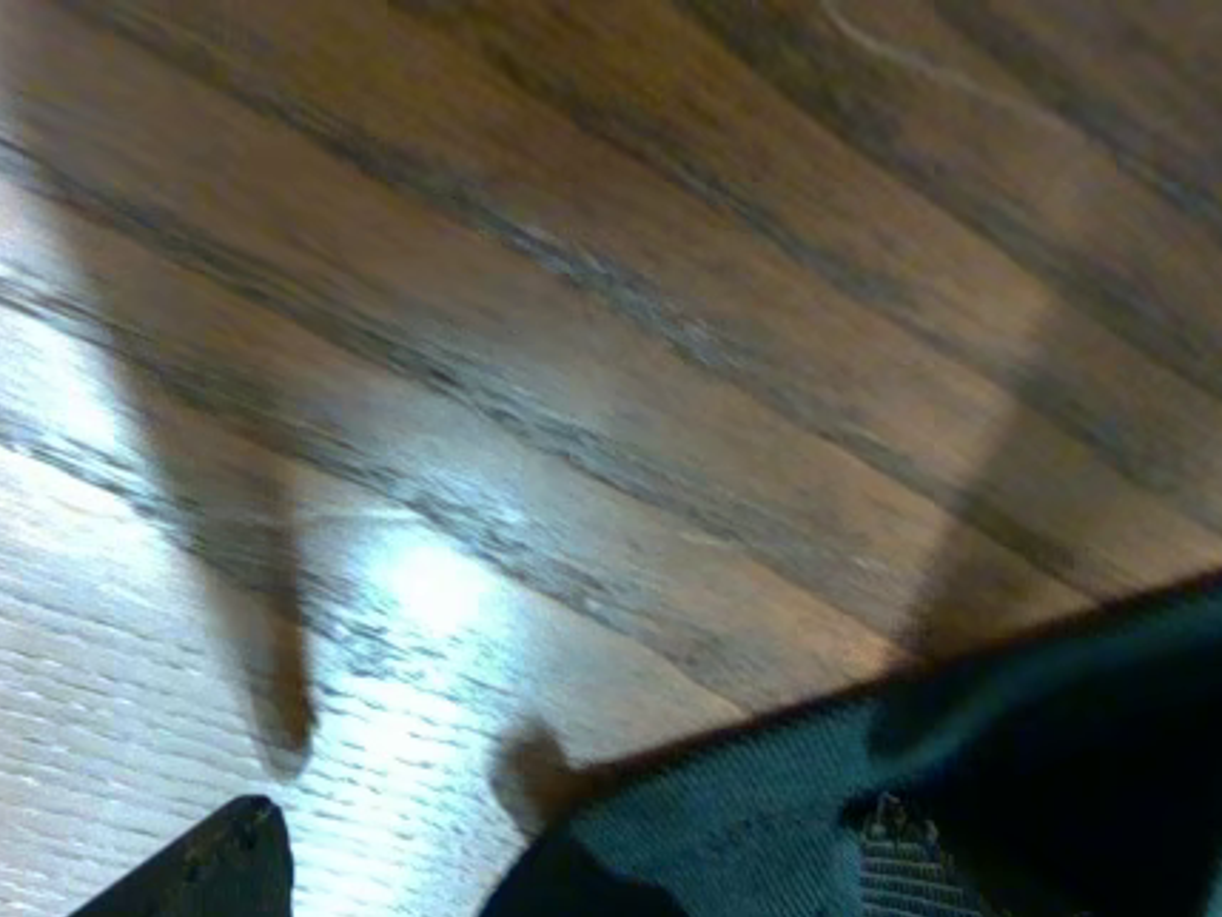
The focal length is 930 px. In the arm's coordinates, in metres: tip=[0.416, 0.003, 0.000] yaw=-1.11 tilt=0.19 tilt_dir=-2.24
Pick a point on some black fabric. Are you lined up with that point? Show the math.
Black fabric: at (1135, 741)
Going straight down, the gripper lands at: (561, 765)
Gap right in the picture ~ 0.064 m
Gap up in the picture ~ 0.002 m
Picture right, in the arm's axes = (cos(yaw), sin(yaw)) = (cos(-1.11), sin(-1.11)) = (0.445, -0.896)
Picture up, in the arm's axes = (-sin(yaw), cos(yaw)) = (0.896, 0.445)
Move = gap right * picture right + gap up * picture up = 0.064 * (0.445, -0.896) + 0.002 * (0.896, 0.445) = (0.030, -0.056) m
Goal = tip + move = (0.416, 0.003) + (0.030, -0.056) = (0.446, -0.053) m
Length of the move = sqrt(0.030**2 + (-0.056)**2) = 0.064 m
Lined up (within 0.02 m)? 0.064 >= 0.02, so no
